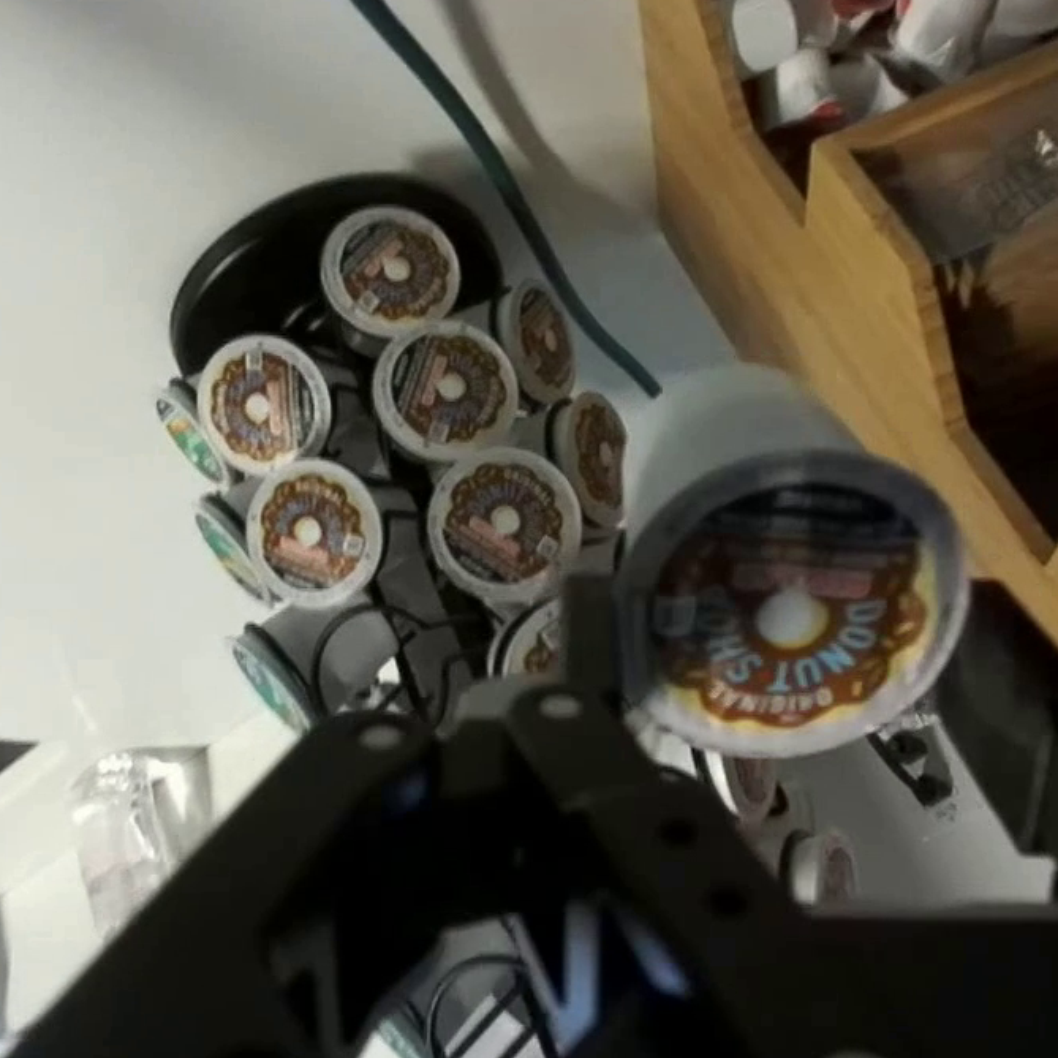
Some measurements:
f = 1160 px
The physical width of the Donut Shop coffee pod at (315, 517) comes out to 4.7cm.
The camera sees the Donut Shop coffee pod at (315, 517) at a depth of 39.1cm.
